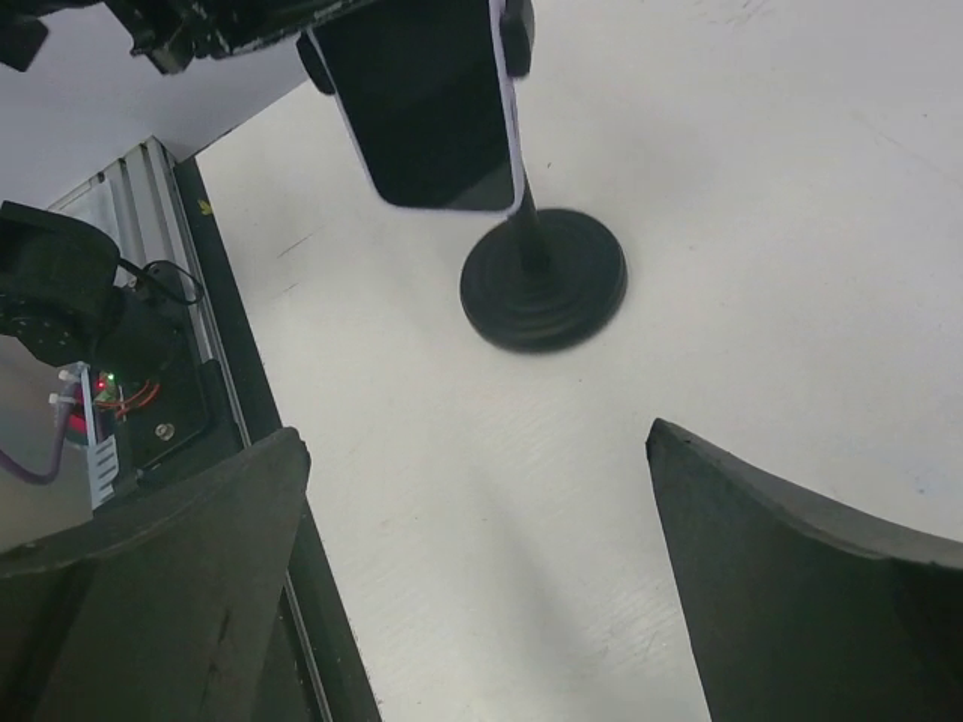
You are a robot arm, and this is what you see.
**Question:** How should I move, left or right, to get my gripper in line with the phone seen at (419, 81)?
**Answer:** I'm going with left.

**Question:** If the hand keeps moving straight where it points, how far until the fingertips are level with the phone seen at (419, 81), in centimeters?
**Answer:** About 16.0 centimeters along the axis.

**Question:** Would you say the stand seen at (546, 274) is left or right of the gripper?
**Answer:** right

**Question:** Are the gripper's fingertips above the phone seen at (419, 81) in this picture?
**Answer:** No.

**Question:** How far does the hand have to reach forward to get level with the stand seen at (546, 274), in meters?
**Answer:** I'd say 0.211 meters.

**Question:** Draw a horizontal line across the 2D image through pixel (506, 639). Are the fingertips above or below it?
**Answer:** In the 2D image, the fingertips are above pixel (506, 639).

